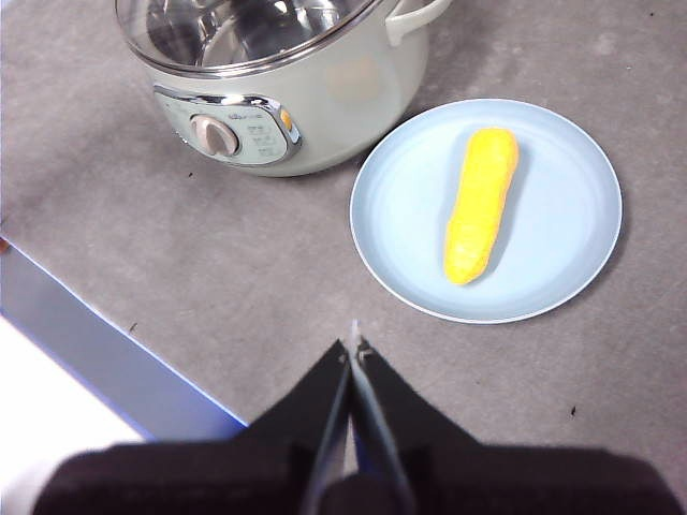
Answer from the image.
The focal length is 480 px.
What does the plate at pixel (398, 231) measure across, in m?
About 0.200 m across.
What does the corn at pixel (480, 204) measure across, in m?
About 0.035 m across.
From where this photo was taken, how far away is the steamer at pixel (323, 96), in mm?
The depth is 351 mm.
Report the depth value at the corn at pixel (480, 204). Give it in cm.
It's roughly 35.6 cm from the lens.
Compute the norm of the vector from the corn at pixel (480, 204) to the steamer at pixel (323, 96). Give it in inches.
Approximately 5.5 in.
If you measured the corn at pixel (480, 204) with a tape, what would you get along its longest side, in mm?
Approximately 128 mm.
